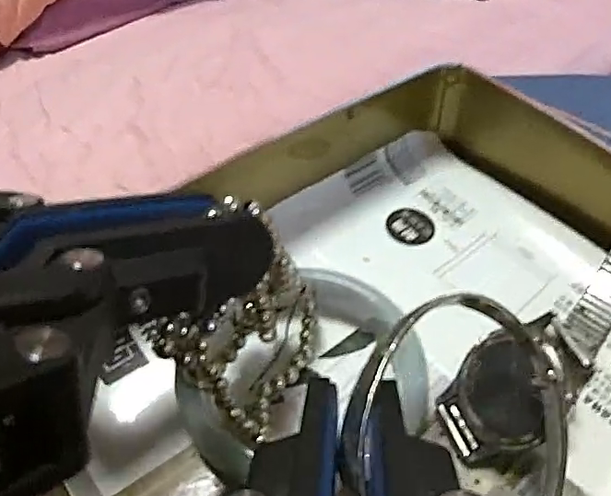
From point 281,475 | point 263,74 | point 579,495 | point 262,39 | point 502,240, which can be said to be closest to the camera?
point 281,475

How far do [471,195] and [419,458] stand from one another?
0.150 metres

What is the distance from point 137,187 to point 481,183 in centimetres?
34.8

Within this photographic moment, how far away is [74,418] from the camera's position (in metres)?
0.063

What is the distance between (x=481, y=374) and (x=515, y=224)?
8.3 centimetres

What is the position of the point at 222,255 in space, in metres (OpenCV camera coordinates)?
(-0.017, 0.002, 0.117)

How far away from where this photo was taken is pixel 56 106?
24.25 inches

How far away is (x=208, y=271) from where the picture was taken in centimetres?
11.5

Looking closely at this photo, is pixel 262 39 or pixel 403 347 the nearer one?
pixel 403 347

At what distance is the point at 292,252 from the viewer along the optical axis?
0.661 ft

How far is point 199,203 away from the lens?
0.422ft

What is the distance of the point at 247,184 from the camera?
18.4cm

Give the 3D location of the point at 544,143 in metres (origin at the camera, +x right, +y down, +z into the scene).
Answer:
(0.090, -0.040, 0.200)

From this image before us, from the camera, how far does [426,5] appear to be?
74.2 cm

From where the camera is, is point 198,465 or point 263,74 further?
point 263,74

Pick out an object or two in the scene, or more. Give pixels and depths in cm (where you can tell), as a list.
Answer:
- pale bangle (362, 297)
- wristwatch (500, 388): 14.5 cm
- silver bead necklace (252, 351)
- thin silver bangle (454, 310)

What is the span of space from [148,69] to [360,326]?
56.9cm

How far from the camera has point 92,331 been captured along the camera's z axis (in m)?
0.076
